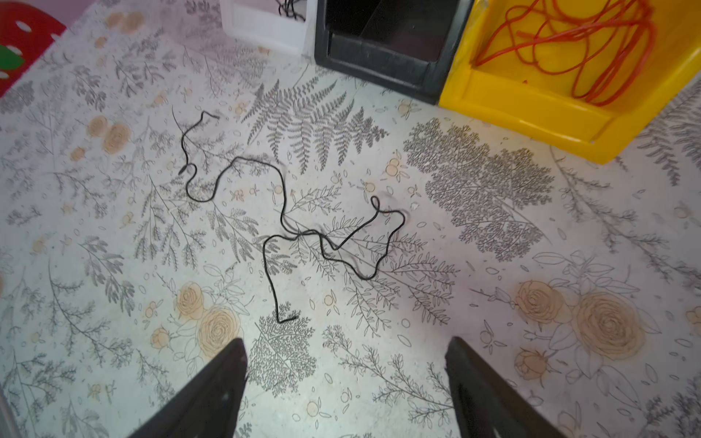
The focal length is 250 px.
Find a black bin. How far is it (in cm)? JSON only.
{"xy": [378, 26], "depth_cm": 26.3}
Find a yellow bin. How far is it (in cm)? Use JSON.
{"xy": [502, 92], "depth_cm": 17.5}
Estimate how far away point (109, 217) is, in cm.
26.6
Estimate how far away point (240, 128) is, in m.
0.265
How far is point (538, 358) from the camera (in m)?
0.165
